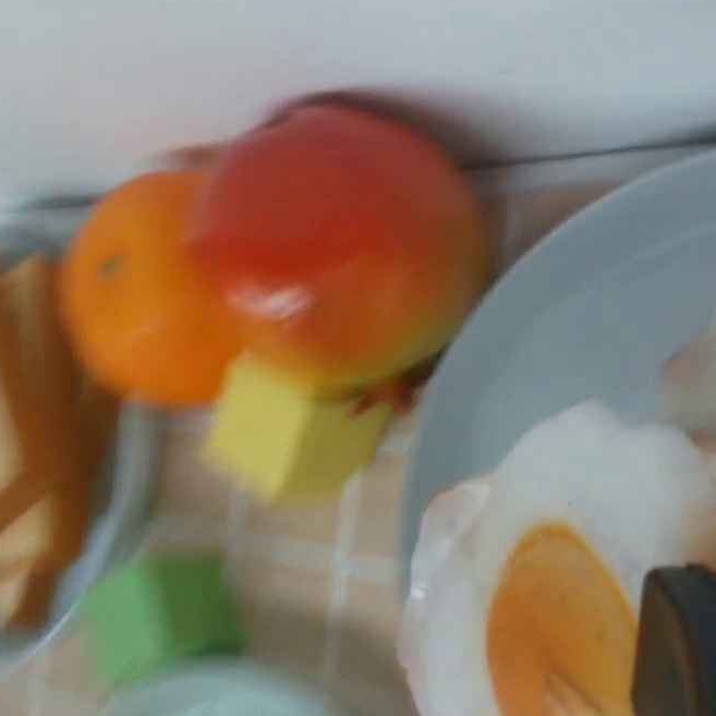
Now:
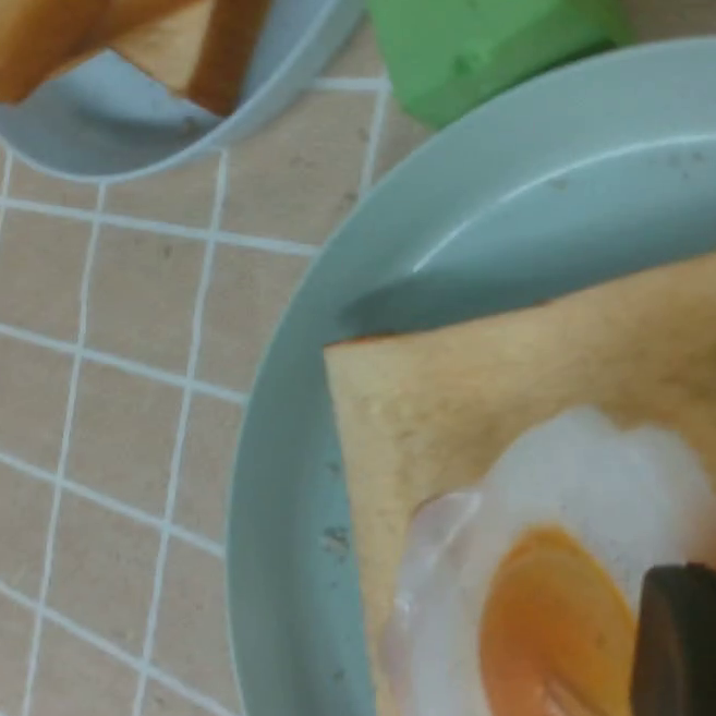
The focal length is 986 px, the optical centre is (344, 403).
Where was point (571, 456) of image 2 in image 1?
moved
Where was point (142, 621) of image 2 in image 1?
out of view
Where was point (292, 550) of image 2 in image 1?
out of view
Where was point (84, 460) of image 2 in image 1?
out of view
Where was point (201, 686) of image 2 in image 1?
out of view
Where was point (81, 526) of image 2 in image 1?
out of view
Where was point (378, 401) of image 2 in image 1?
out of view
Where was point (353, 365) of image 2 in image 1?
out of view
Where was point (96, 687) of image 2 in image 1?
out of view
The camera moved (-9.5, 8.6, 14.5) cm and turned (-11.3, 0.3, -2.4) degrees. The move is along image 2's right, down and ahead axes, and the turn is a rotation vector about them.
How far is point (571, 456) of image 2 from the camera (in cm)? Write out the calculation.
In image 1: it moved, so can't triangulate
Depth ≈ 14.1 cm
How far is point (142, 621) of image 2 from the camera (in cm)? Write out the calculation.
In image 1: out of view, so can't triangulate
Depth ≈ 27.3 cm
